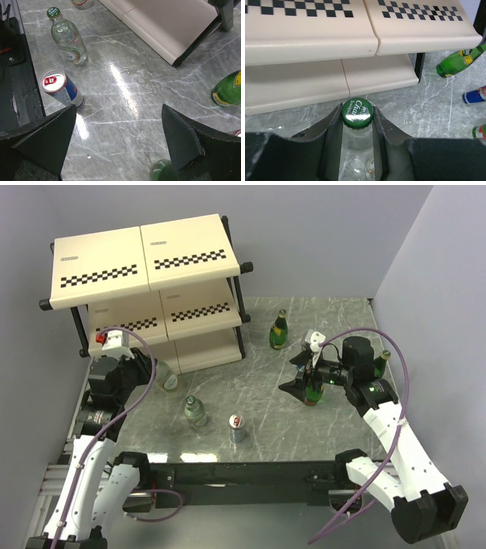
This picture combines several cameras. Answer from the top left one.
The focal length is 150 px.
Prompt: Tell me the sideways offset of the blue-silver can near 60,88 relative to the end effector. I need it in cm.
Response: 11.4 cm left

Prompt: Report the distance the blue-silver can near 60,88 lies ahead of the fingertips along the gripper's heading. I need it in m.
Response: About 0.098 m

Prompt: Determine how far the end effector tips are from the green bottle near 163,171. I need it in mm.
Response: About 181 mm

